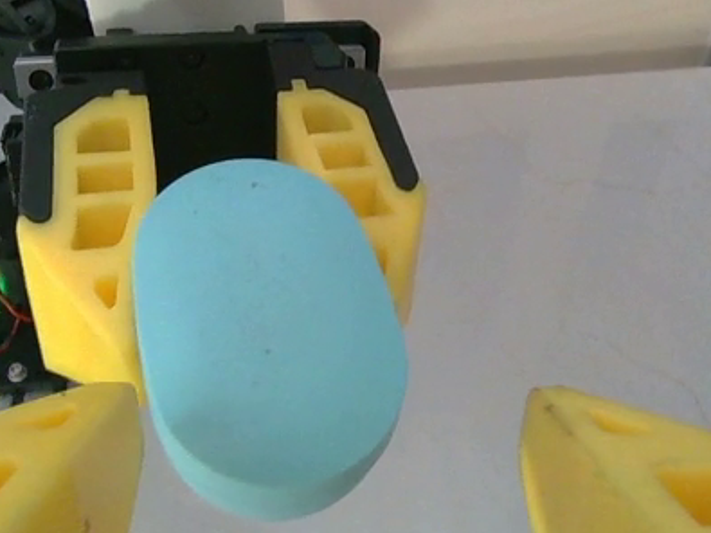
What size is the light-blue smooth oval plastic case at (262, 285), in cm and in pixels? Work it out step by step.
Actual size ≈ 5.5 cm
Edge pixels: (243, 161), (298, 515)
Size in pixels = √((298 − 243)² + (515 − 161)²) = 358 px
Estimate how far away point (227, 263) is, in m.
0.105
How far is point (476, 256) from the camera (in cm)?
60.0
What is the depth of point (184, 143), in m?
0.181
